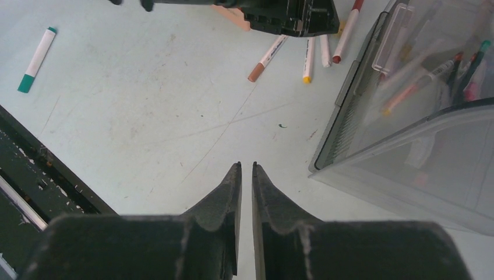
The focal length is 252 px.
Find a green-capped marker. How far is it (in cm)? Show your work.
Location: (36, 58)
Opposite edges: (22, 92), (52, 28)
Apparent size = sqrt((52 - 22)**2 + (92 - 28)**2) = 71 px
Physical size ~ 12.1 cm
Depth = focal length * physical size / apparent size = 252 * 12.1 / 71 = 42.9 cm
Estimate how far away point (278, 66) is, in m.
0.398
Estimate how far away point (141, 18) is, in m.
0.435
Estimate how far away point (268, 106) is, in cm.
38.5
